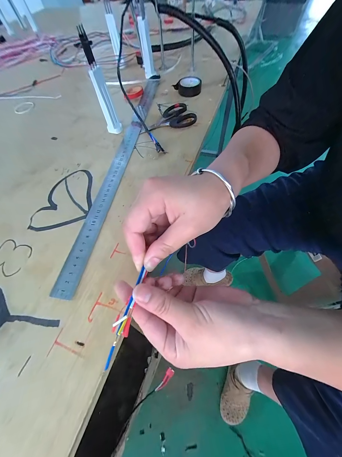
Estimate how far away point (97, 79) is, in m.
0.28
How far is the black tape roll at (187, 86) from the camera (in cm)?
40.1
